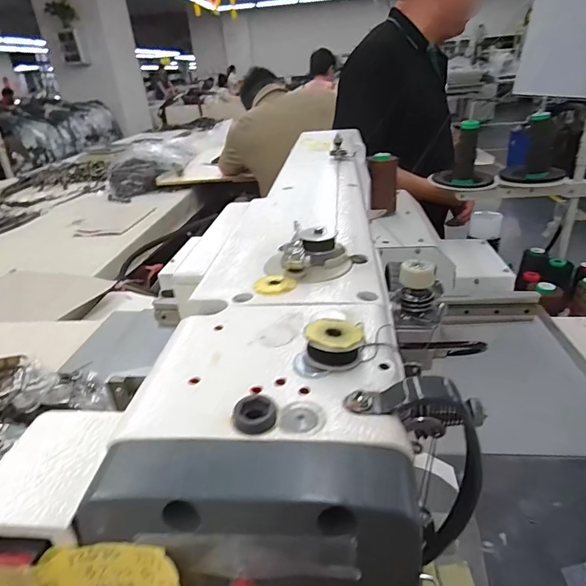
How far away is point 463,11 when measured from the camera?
1.006 meters

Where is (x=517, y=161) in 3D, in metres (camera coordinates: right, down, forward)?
(0.431, -0.253, 0.805)

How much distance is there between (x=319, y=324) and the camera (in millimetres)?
181

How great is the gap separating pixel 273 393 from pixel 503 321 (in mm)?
511

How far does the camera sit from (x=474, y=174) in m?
0.789

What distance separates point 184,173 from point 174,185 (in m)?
0.082

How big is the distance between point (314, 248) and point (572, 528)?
333 mm

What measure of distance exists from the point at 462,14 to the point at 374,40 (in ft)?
0.692

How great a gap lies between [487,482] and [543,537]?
0.063 metres

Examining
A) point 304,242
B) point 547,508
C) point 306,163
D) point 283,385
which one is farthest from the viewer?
point 306,163

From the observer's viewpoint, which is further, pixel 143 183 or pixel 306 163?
pixel 143 183

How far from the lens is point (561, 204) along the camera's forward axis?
2.729 ft

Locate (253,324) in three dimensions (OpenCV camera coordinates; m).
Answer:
(-0.020, 0.016, 0.208)

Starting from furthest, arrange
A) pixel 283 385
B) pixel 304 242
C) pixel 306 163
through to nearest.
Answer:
pixel 306 163 > pixel 304 242 > pixel 283 385

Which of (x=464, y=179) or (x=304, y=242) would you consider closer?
(x=304, y=242)

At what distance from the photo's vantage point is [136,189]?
178.6 cm

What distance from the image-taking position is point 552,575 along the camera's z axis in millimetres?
328

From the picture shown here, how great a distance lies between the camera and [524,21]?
80.8 cm

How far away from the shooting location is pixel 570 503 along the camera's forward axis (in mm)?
382

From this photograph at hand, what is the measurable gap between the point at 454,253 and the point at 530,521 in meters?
0.494

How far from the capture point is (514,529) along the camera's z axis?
365 millimetres

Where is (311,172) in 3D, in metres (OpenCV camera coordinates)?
(0.024, -0.158, 0.550)

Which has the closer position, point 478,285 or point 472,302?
point 472,302
